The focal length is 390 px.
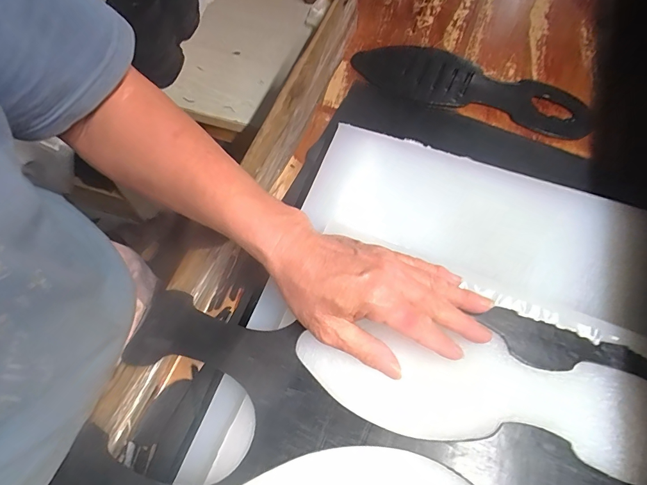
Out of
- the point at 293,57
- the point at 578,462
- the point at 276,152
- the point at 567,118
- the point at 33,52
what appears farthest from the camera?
the point at 293,57

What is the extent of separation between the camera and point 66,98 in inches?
10.78

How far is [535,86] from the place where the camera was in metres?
0.484

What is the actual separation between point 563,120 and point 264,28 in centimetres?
63.1

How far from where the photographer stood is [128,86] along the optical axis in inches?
12.35

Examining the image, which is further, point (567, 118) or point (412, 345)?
point (567, 118)

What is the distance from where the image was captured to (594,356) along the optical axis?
0.308 m

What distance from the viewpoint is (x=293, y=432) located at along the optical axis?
0.902ft

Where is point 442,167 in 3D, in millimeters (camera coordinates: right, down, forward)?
(127, -80, 412)

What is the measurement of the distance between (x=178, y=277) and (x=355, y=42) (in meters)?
0.397

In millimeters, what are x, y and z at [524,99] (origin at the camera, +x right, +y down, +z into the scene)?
(251, -179, 484)

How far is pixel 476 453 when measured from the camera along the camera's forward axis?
0.888ft

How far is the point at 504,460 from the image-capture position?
0.270 meters

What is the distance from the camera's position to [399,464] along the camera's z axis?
27.0 centimetres

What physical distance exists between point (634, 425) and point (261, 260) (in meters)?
0.305

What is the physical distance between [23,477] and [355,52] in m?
0.544

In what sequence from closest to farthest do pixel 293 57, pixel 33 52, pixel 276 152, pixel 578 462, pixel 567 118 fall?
1. pixel 33 52
2. pixel 578 462
3. pixel 276 152
4. pixel 567 118
5. pixel 293 57

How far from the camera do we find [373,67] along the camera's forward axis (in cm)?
50.1

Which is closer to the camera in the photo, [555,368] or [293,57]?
[555,368]

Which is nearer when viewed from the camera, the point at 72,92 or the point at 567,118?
the point at 72,92

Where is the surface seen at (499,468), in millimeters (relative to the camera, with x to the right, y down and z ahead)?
(121, 156, 267)

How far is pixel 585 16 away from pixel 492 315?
1.618ft

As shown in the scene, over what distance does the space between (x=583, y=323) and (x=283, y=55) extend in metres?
0.698
